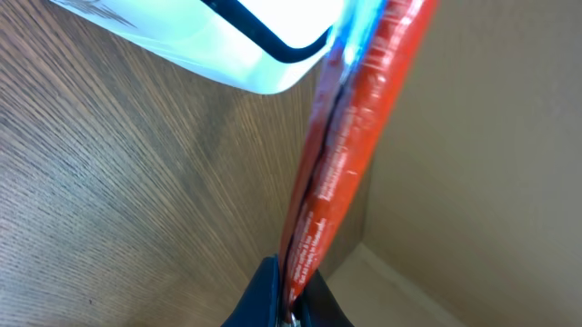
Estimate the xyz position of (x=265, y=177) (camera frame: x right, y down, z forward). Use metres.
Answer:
(-0.021, 0.014, 0.277)

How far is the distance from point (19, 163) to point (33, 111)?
0.025 metres

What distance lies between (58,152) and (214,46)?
3.99 inches

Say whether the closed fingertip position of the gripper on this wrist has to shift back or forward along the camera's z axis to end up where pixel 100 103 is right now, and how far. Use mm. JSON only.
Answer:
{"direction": "forward", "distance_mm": 43}

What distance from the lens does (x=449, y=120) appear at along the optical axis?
1.011 ft

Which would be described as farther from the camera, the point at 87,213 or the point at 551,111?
the point at 551,111

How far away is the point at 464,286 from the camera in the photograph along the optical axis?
0.496m

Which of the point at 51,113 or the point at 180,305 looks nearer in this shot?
the point at 51,113

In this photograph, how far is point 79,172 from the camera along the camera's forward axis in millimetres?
148

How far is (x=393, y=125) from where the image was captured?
378 mm

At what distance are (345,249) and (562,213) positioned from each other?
424 mm

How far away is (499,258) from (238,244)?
34.7 centimetres

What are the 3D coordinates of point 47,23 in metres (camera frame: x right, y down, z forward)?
(-0.090, -0.053, 0.110)

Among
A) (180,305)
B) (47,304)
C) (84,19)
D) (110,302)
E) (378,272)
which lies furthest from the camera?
(378,272)

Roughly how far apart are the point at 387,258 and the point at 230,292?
414 mm

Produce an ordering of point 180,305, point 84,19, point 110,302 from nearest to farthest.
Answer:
1. point 84,19
2. point 110,302
3. point 180,305

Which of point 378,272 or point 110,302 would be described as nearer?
point 110,302

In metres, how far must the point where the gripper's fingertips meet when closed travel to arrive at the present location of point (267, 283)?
0.023

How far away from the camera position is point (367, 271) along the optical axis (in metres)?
0.688

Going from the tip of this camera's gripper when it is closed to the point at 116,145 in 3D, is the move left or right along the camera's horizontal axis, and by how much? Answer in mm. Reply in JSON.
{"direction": "left", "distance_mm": 90}

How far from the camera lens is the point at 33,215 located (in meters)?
0.143

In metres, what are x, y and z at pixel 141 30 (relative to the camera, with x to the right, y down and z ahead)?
(-0.041, -0.037, 0.082)

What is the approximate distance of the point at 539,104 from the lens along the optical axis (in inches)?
9.22

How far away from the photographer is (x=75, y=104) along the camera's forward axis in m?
0.131

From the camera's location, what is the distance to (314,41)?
114 mm

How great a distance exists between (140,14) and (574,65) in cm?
27.0

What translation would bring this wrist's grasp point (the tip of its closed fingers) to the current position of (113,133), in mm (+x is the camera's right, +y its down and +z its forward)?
(-89, -50, 55)
